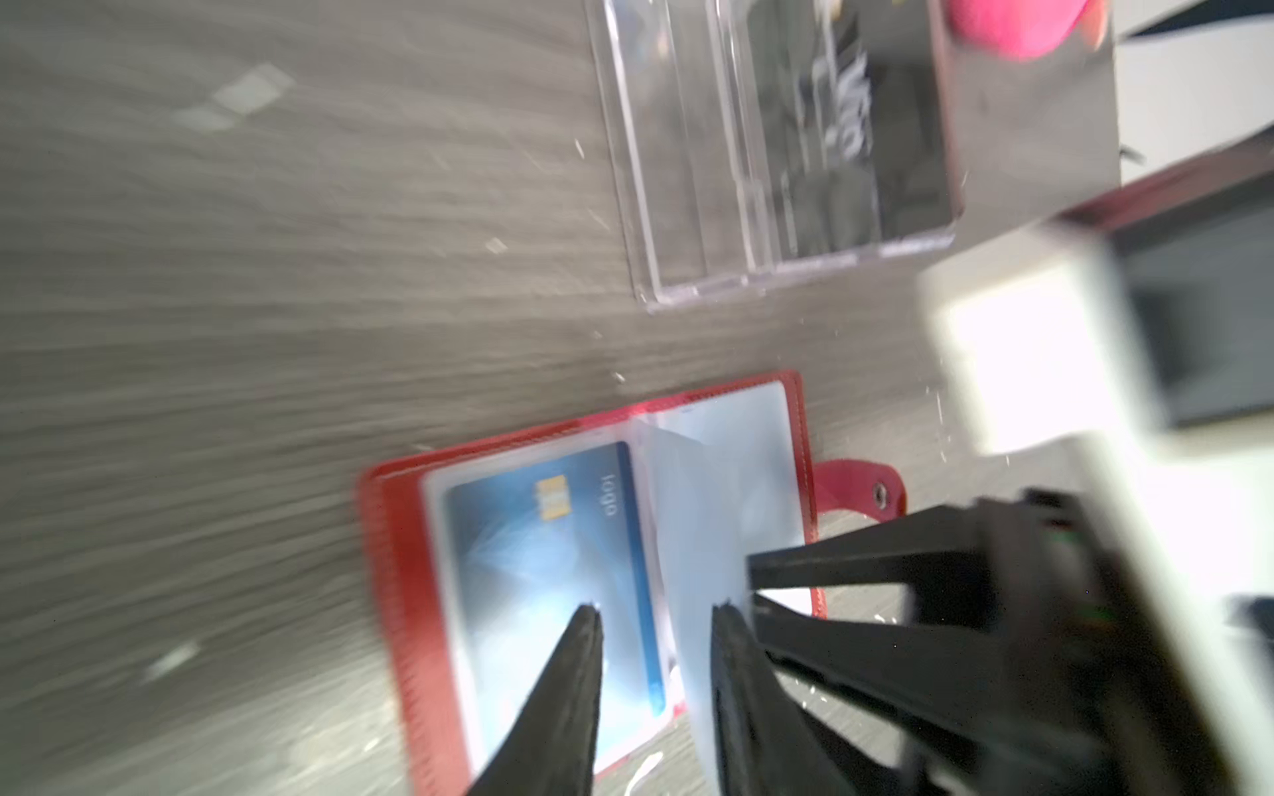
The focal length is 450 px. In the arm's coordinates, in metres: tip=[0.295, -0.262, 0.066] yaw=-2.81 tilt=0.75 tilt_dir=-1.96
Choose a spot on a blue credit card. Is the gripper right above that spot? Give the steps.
Blue credit card: pixel (551, 551)
Where the gripper would land: (557, 572)
Offset right in the picture ≈ -0.002 m
Offset up in the picture ≈ 0.006 m
Picture right, in the arm's axes = (cos(yaw), sin(yaw)) = (cos(-2.81), sin(-2.81)) = (-0.946, -0.326)
Picture up, in the arm's axes = (-sin(yaw), cos(yaw)) = (0.326, -0.946)
Move = offset right · picture right + offset up · picture up = -0.002 · (-0.946, -0.326) + 0.006 · (0.326, -0.946) = (0.004, -0.005) m
Target = tip + move = (0.295, -0.262) + (0.004, -0.005) = (0.299, -0.267) m
Length of the move = √(0.004² + (-0.005)²) = 0.006 m
Lined up (within 0.02 m)? 0.006 < 0.02, so yes
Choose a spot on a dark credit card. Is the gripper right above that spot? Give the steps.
Dark credit card: pixel (848, 125)
Where the gripper would land: (557, 572)
Offset right in the picture ≈ 0.078 m
Offset up in the picture ≈ 0.132 m
Picture right, in the arm's axes = (cos(yaw), sin(yaw)) = (cos(-2.81), sin(-2.81)) = (-0.946, -0.326)
Picture up, in the arm's axes = (-sin(yaw), cos(yaw)) = (0.326, -0.946)
Move = offset right · picture right + offset up · picture up = 0.078 · (-0.946, -0.326) + 0.132 · (0.326, -0.946) = (-0.031, -0.150) m
Target = tip + move = (0.295, -0.262) + (-0.031, -0.150) = (0.264, -0.412) m
Length of the move = √((-0.031)² + (-0.150)²) = 0.153 m
Lined up (within 0.02 m)? 0.153 ≥ 0.02, so no
